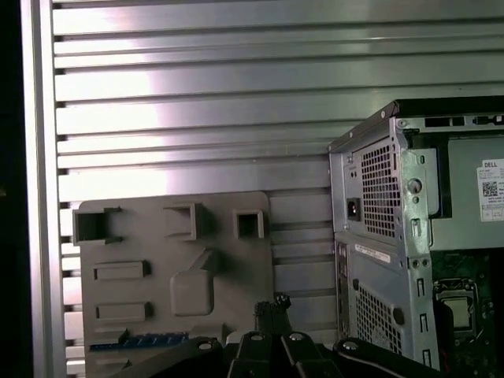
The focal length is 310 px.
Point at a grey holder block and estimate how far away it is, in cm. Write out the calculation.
Location: (191, 287)
Edge pixels: (170, 283), (213, 283)
Size in the image = 213 - 170 = 43 px
Real size ≈ 3.0 cm
Depth = focal length × real size / size in the image = 310 × 3.0 / 43 = 21.6 cm
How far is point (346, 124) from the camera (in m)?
0.372
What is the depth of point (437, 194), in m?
0.201
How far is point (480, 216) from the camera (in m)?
0.212
